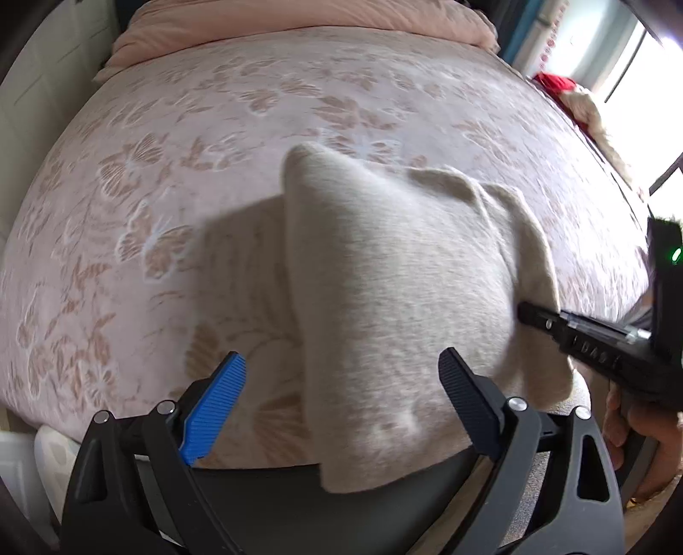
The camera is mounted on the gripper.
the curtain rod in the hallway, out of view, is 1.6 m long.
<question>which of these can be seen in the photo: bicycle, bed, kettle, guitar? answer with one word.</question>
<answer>bed</answer>
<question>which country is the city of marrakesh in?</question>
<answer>morocco</answer>
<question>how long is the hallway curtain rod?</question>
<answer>1.6 m</answer>
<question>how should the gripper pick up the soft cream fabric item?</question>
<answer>pinch a fold of the fabric gently and lift slowly so it doesn't snag or stretch.</answer>
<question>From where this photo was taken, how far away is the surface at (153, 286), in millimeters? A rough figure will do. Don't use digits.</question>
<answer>Two hundred six millimetres</answer>
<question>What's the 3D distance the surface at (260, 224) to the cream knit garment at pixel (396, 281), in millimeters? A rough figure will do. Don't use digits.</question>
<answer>One hundred fifty-six millimetres</answer>
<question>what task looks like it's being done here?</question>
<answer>folding or handling a garment on a bed</answer>
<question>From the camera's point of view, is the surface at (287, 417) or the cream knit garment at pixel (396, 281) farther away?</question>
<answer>The surface at (287, 417)</answer>
